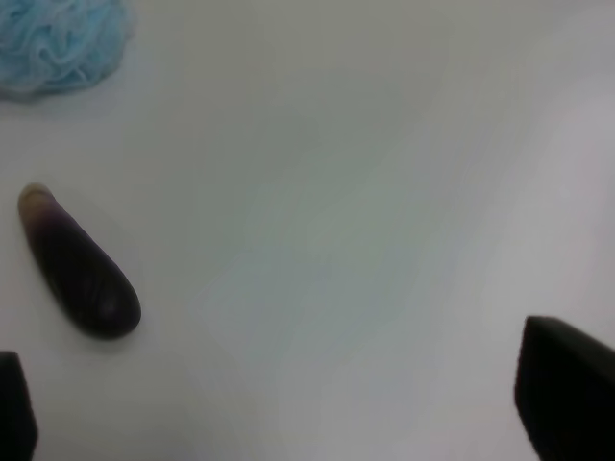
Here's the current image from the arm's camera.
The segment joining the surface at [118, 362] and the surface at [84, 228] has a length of 4.6 inches.
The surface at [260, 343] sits 15.9 inches from the camera.
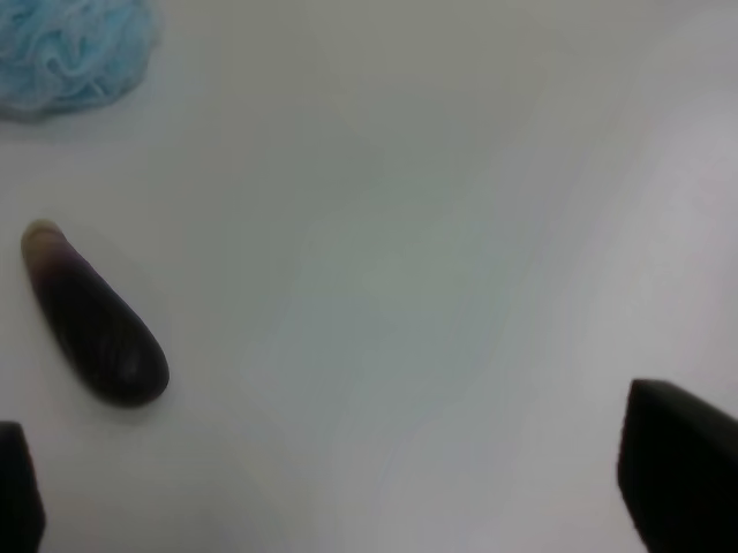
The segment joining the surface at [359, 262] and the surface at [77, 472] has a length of 8.1 inches.
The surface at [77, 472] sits 14.9 inches from the camera.
